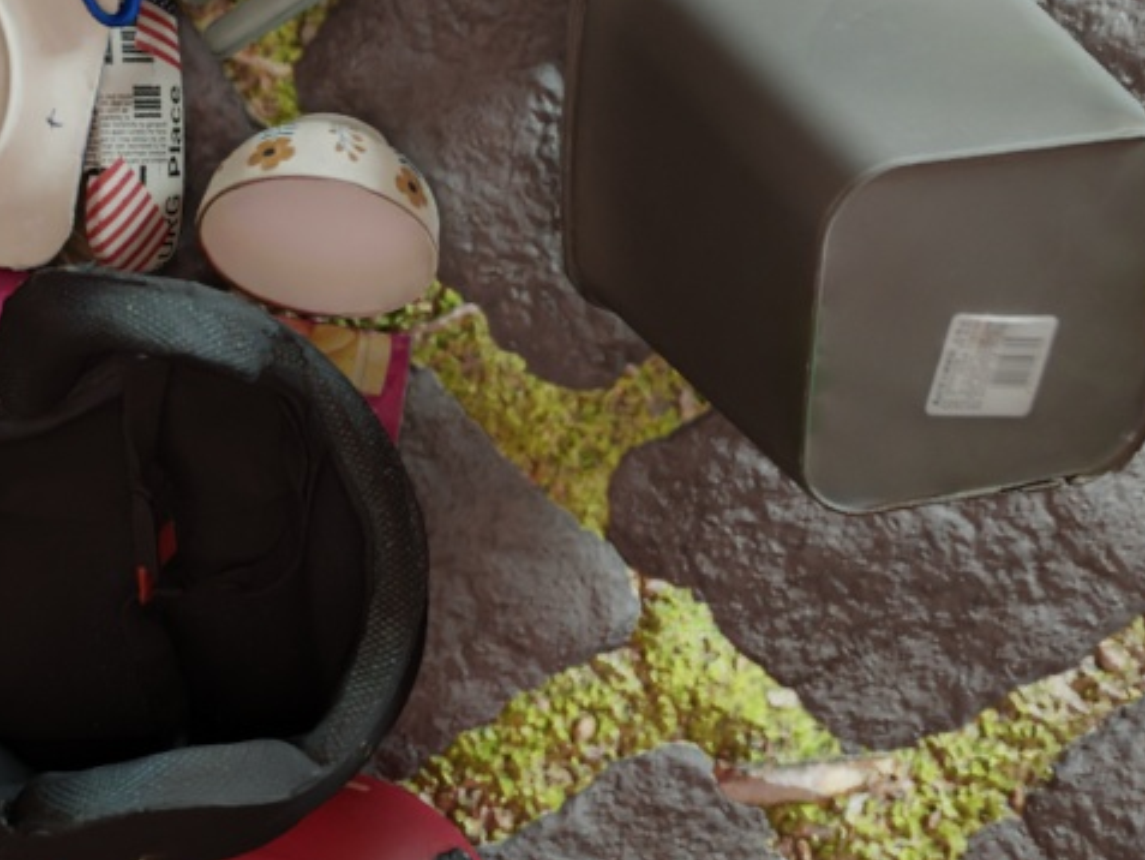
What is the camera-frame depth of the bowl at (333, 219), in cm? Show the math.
Edges: (196, 222), (441, 222)
True size across the view ≈ 11.4 cm
Apparent size = 441 − 196 = 245 px
Focal length ≈ 2200 px
Distance = focal length × true size / apparent size = 2200 × 11.4 / 245 = 102.4 cm
